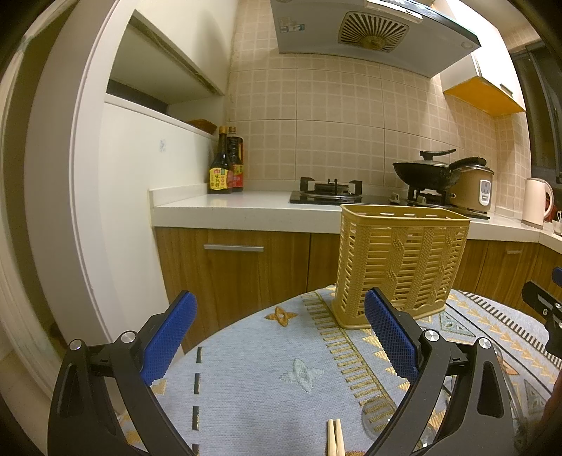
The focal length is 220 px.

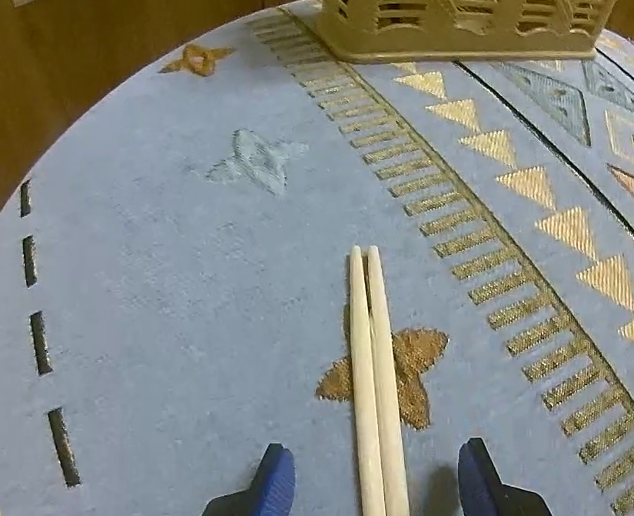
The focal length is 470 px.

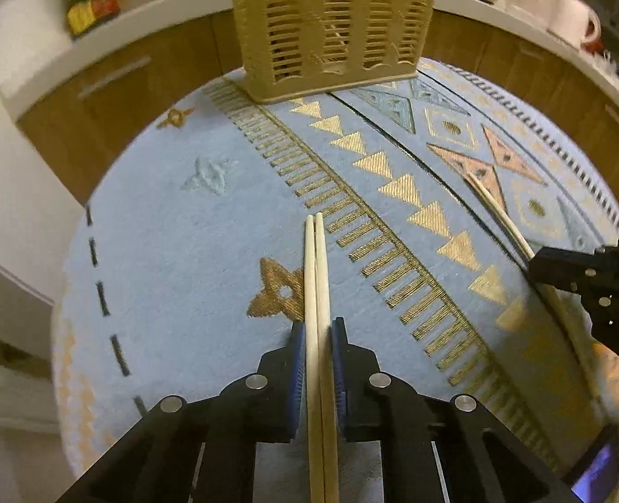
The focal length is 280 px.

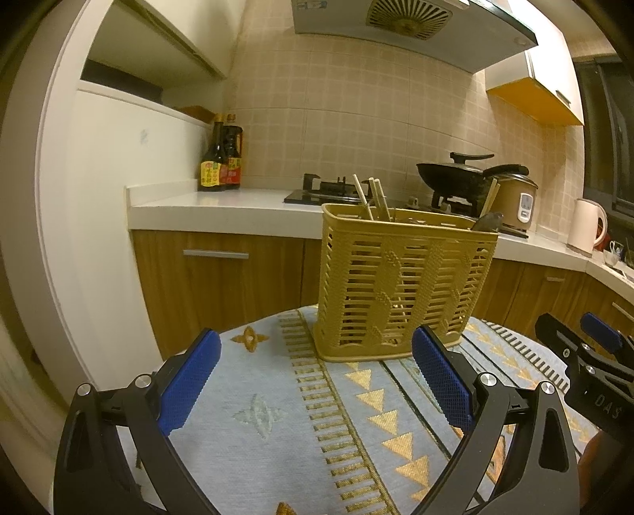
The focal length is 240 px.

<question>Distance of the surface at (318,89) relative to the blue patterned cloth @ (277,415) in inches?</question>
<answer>42.6 inches</answer>
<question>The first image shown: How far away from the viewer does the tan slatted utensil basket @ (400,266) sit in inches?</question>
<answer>8.6 inches</answer>
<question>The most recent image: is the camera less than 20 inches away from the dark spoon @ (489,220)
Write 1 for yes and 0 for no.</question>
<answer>1</answer>
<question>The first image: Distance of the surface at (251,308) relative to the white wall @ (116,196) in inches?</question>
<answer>16.8 inches</answer>
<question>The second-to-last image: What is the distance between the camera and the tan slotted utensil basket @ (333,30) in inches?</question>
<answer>6.8 inches</answer>
